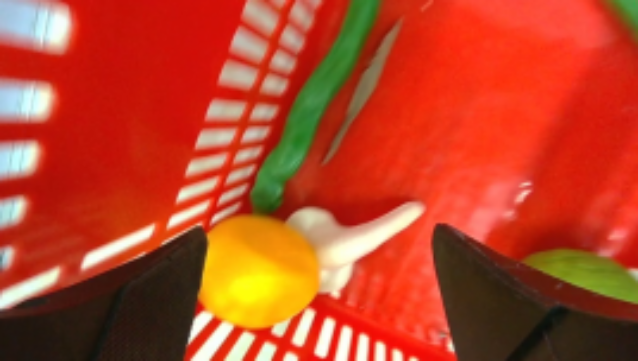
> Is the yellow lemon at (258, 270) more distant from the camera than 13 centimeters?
yes
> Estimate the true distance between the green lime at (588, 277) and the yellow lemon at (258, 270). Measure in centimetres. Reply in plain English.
It comes to 19.7 centimeters.
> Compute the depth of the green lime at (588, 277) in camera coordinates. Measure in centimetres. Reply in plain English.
Somewhere near 21.9 centimeters.
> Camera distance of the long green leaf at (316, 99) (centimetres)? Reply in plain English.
24.6 centimeters.
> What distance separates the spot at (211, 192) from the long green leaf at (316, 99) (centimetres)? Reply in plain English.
That's roughly 9.1 centimeters.
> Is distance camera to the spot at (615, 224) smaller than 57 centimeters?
yes
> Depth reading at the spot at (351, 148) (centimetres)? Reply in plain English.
Roughly 26.6 centimeters.
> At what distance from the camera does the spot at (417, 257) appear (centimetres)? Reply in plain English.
27.2 centimeters or so.
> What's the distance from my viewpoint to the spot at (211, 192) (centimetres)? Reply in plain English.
Its depth is about 20.9 centimeters.
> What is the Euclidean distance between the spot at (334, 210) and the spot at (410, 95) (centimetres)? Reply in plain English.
It comes to 9.7 centimeters.
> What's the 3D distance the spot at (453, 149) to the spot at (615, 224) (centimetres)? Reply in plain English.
Just about 12.0 centimeters.
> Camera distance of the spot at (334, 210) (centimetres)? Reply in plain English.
The depth is 27.6 centimeters.
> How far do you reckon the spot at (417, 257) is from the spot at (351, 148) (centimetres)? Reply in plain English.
About 9.3 centimeters, straight-line.
